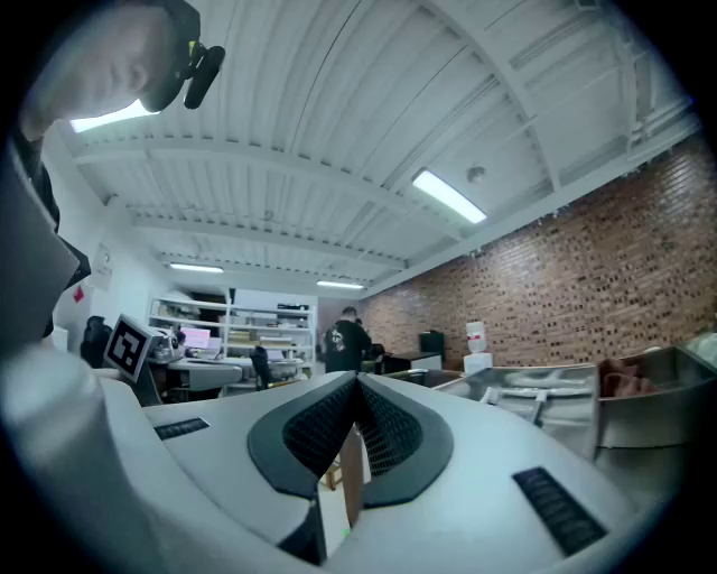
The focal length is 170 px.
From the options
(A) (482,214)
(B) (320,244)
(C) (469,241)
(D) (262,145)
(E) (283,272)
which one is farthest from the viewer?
(E) (283,272)

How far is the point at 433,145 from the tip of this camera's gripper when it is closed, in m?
2.610

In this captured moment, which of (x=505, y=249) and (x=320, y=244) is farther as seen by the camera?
(x=320, y=244)

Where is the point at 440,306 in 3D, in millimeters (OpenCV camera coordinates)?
(2304, 375, 4028)

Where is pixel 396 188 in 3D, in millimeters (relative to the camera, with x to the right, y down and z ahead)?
(702, -1604, 2348)

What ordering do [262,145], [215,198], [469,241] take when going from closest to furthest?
[262,145] → [215,198] → [469,241]

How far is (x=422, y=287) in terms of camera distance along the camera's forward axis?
15.493 feet

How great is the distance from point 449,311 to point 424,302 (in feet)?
3.146

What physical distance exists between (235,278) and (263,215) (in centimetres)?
403.9

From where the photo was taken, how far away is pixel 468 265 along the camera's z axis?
10.786 feet

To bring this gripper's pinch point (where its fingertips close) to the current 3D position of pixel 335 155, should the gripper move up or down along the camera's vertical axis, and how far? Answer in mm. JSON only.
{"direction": "up", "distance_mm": 1807}

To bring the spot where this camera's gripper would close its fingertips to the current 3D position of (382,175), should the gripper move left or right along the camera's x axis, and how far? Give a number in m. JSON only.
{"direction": "right", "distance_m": 0.464}

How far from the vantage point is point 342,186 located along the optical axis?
82.97 inches

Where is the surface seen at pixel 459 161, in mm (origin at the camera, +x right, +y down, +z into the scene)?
(1506, -1798, 1762)

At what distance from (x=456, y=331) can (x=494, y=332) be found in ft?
3.097

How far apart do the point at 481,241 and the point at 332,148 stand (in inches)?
128.36

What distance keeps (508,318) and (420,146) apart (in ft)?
10.194

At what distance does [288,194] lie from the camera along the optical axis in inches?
99.47

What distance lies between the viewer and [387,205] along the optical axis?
2.411 metres

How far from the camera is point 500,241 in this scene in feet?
8.425

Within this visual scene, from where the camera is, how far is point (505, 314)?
95.77 inches

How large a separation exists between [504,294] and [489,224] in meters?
1.435

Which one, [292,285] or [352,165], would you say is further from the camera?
[292,285]

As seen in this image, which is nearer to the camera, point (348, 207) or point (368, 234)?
point (348, 207)

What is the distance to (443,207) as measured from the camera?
8.864ft

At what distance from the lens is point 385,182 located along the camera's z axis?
225.8 cm

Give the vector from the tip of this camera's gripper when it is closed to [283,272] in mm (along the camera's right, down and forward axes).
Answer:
(-2422, -745, 5789)
